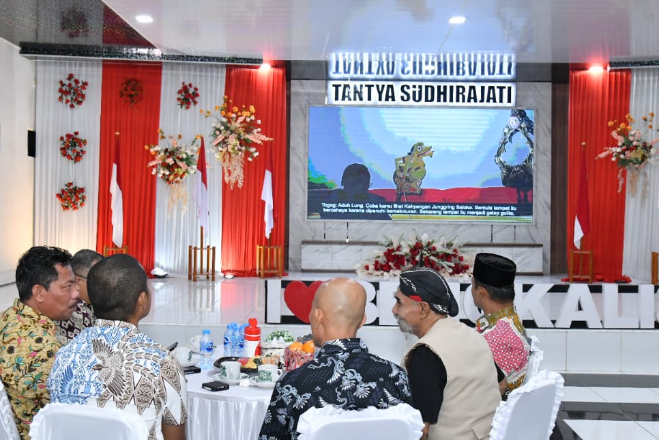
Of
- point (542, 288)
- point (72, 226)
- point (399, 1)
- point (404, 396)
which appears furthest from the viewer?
point (72, 226)

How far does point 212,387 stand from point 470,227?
9396 millimetres

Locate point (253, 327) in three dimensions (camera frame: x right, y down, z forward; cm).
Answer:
(-42, 59, 391)

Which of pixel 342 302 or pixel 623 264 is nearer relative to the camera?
pixel 342 302

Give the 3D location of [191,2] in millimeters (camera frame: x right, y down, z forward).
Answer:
(-1539, -2419, 7823)

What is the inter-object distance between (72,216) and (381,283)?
6591 mm

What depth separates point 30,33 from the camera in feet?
32.0

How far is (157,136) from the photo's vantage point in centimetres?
1127

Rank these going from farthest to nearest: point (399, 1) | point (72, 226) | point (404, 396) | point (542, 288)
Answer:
point (72, 226) > point (399, 1) > point (542, 288) > point (404, 396)

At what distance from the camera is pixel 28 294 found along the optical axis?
2821mm

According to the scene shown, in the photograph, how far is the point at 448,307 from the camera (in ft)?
8.72

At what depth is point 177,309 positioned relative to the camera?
25.3 ft

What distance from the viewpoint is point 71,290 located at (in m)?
2.92

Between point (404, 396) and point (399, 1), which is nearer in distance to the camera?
point (404, 396)

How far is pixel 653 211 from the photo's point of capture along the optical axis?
1115 cm

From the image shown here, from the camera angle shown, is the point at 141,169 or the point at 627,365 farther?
the point at 141,169

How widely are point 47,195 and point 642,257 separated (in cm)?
933

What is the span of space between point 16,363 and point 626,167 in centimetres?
1026

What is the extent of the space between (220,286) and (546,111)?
6.22 meters

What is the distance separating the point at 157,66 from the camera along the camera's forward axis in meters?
11.2

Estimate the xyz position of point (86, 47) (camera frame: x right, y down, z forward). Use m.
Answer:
(-3.65, -2.59, 10.54)

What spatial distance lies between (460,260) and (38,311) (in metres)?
5.42

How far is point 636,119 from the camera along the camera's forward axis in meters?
11.2
